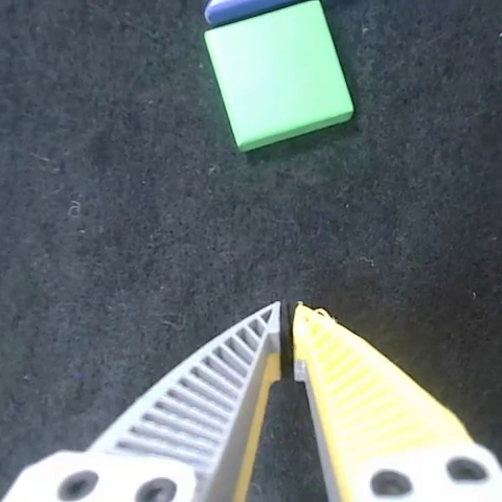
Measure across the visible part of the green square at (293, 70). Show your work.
Actual span ≈ 3.8 cm
Opposite edges: (221, 92), (336, 57)
Span in the image = sqrt((336 - 221)^2 + (92 - 57)^2) = 120 px
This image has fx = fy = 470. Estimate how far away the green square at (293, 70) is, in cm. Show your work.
Depth = focal length * actual span / span in the image = 470 * 3.8 / 120 = 14.9 cm
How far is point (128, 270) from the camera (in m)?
0.158
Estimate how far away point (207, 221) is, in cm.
15.9
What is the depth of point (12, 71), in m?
0.166
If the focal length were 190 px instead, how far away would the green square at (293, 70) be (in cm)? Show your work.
Depth = focal length * actual span / span in the image = 190 * 3.8 / 120 = 6.0 cm
